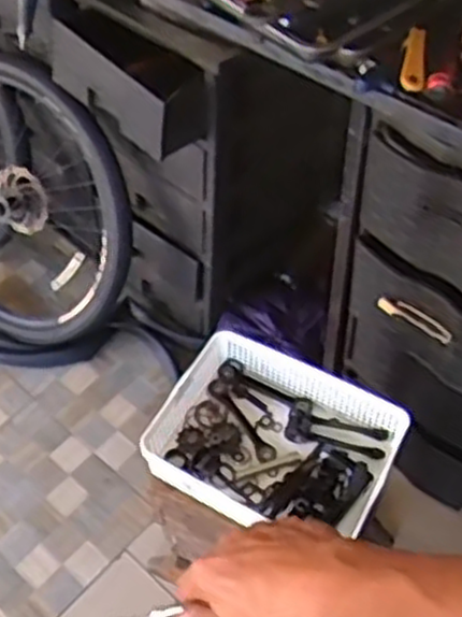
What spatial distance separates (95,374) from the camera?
182.6 cm

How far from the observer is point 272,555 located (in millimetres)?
517

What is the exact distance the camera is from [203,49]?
1267mm

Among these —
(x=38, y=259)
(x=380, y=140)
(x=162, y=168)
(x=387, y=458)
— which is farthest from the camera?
(x=38, y=259)

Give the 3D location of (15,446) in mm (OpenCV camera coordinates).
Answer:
(-466, 297, 1722)

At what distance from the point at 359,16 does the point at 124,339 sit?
101.7 centimetres

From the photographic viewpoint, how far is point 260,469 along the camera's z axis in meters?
1.209

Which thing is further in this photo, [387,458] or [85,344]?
[85,344]

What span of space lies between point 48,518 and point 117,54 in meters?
0.917

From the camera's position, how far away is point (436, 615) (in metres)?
0.461

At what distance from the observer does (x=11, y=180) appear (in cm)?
174.0

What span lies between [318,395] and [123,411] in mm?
627

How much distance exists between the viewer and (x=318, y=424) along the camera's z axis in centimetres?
123.4

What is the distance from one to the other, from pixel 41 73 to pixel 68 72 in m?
0.110

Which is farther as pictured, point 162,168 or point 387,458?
point 162,168

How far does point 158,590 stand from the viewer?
4.964ft

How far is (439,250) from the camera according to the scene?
1.126 metres

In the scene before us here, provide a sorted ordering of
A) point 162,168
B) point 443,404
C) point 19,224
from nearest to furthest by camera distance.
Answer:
point 443,404, point 162,168, point 19,224

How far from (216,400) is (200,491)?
17.4 centimetres

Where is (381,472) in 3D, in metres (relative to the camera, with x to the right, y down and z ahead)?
(0.223, 0.242, 1.205)

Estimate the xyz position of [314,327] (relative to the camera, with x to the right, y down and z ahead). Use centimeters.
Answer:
(17.4, 3.8, 168.1)

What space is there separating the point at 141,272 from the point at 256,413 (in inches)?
28.44

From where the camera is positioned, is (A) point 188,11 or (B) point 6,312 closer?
(A) point 188,11
